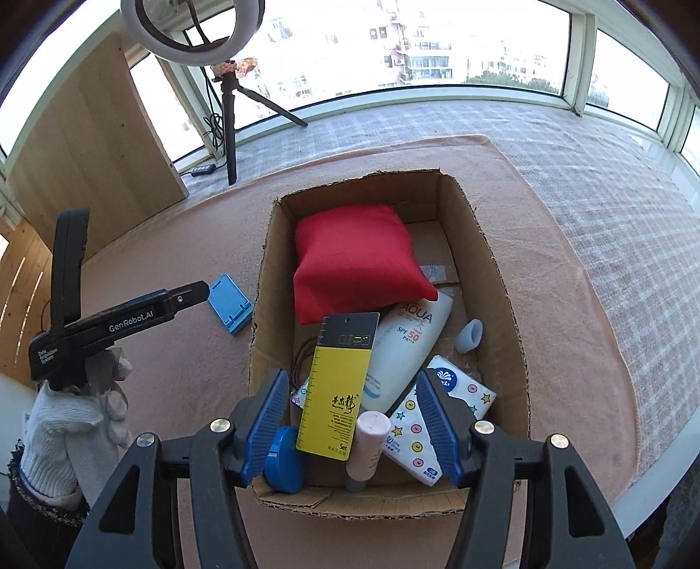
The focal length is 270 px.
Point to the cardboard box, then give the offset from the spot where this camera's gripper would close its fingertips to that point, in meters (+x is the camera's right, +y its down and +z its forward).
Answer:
(499, 280), offset (0.098, -0.053, 0.033)

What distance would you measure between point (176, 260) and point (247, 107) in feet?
1.198

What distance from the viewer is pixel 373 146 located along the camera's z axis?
14.18 inches

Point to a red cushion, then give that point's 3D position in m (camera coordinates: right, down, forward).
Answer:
[357, 267], at (0.004, -0.027, 0.193)

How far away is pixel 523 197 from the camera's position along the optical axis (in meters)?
0.270

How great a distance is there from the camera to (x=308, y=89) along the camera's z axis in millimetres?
420

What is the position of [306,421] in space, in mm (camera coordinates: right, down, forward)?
(-30, 77, 165)

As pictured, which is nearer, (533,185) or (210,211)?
(533,185)

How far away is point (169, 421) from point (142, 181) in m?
0.438

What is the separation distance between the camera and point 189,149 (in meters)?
0.460

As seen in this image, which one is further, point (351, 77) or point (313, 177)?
point (351, 77)

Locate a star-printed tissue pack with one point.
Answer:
(463, 394)

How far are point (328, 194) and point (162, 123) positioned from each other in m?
0.500

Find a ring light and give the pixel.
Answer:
(192, 31)

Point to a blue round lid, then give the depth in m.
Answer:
(285, 459), 0.149 m

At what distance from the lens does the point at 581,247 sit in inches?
9.00

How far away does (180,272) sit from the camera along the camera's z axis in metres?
0.319

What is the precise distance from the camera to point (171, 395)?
23.9cm

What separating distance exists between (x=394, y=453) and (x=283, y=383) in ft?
0.310

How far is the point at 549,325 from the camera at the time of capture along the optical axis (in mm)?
200

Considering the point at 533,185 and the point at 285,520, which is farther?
the point at 533,185

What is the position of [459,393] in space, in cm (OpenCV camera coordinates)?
(7.1, 5.8, 16.0)

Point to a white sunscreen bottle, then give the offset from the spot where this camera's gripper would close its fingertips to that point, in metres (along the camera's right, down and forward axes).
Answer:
[406,345], offset (0.038, -0.007, 0.057)
